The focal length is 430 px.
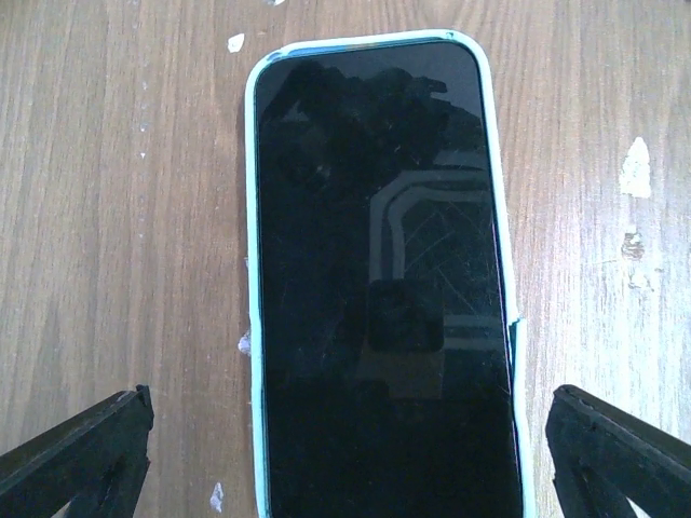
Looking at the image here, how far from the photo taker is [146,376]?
140 millimetres

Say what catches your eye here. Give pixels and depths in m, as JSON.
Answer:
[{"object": "pale blue phone case", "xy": [256, 326], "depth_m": 0.125}]

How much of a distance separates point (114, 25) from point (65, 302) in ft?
0.344

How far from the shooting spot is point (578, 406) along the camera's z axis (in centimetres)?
8.1

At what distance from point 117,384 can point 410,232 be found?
10.9 cm

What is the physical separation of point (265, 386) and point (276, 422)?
0.42 inches

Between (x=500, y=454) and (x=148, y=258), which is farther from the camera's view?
(x=148, y=258)

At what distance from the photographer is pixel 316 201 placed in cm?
12.9

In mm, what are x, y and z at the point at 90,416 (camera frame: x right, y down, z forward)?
(-48, 29, 80)

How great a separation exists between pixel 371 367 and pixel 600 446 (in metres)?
0.061

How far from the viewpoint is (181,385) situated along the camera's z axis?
0.138 m

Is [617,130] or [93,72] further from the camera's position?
[93,72]

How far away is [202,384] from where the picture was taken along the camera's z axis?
0.137 meters

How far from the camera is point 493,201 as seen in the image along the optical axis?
0.122m

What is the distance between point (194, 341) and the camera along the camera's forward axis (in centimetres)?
13.9

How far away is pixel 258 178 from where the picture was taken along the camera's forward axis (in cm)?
13.1

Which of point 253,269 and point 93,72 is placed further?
point 93,72

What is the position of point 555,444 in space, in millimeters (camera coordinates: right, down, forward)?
(46, 39, 91)
